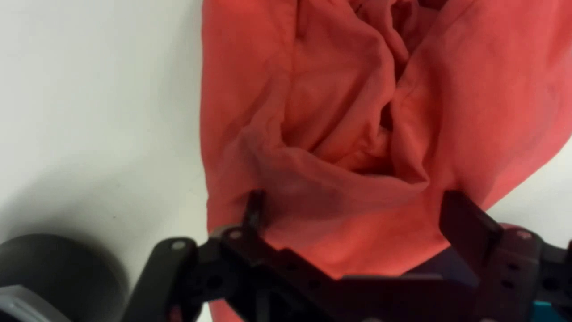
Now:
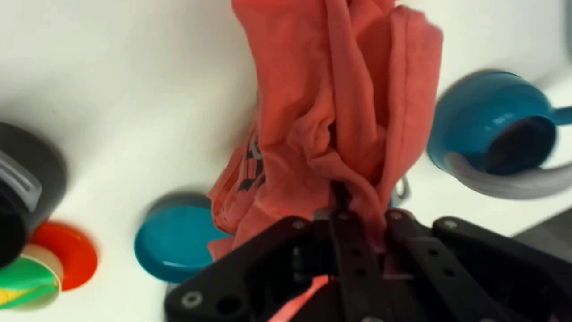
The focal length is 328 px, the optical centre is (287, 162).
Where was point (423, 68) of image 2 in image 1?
moved
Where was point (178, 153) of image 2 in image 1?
hidden
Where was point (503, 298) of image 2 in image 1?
on the gripper
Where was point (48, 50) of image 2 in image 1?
[108, 147]
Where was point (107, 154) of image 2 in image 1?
hidden
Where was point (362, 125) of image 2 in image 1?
moved
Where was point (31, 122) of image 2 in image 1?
[90, 231]
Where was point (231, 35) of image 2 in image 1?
hidden
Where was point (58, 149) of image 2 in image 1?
[119, 260]
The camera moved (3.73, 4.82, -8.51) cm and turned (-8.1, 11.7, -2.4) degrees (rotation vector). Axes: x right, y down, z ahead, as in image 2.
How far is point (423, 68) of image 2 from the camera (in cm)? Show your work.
Match in image 1: it moved, so can't triangulate
Depth ≈ 13.9 cm
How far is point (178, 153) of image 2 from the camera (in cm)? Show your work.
Match in image 1: hidden, so can't triangulate
Depth ≈ 33.9 cm
